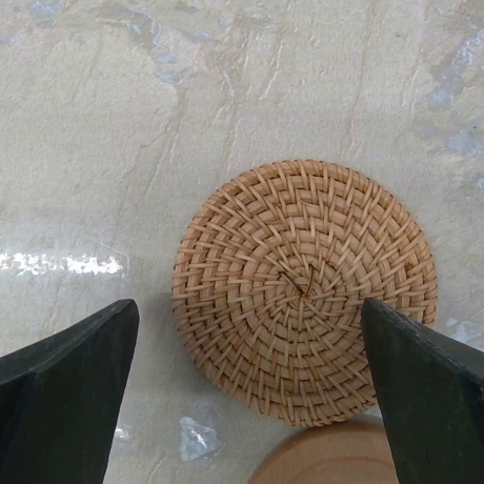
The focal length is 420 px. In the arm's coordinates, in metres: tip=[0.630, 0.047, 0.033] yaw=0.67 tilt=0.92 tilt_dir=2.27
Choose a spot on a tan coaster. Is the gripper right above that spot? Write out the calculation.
Tan coaster: pixel (336, 465)
Where the gripper would land: (249, 307)
Offset right in the picture: about 0.033 m
Offset up in the picture: about -0.060 m
Picture right, in the arm's axes = (cos(yaw), sin(yaw)) = (cos(0.67), sin(0.67)) = (0.784, 0.621)
Picture up, in the arm's axes = (-sin(yaw), cos(yaw)) = (-0.621, 0.784)
Move = offset right * picture right + offset up * picture up = 0.033 * (0.784, 0.621) + (-0.060) * (-0.621, 0.784) = (0.063, -0.027) m
New position = tip + move = (0.630, 0.047) + (0.063, -0.027) = (0.693, 0.020) m
Distance to move = sqrt(0.063^2 + (-0.027)^2) = 0.069 m
Lined up (within 0.02 m)? 0.069 >= 0.02, so no
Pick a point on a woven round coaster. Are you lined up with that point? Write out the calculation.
Woven round coaster: pixel (284, 251)
Where the gripper would land: (249, 307)
Offset right in the picture: about 0.013 m
Offset up in the picture: about 0.021 m
Picture right, in the arm's axes = (cos(yaw), sin(yaw)) = (cos(0.67), sin(0.67)) = (0.784, 0.621)
Picture up, in the arm's axes = (-sin(yaw), cos(yaw)) = (-0.621, 0.784)
Move = offset right * picture right + offset up * picture up = 0.013 * (0.784, 0.621) + 0.021 * (-0.621, 0.784) = (-0.003, 0.025) m
New position = tip + move = (0.630, 0.047) + (-0.003, 0.025) = (0.627, 0.072) m
Distance to move = sqrt((-0.003)^2 + 0.025^2) = 0.025 m
Lined up (within 0.02 m)? 0.025 >= 0.02, so no
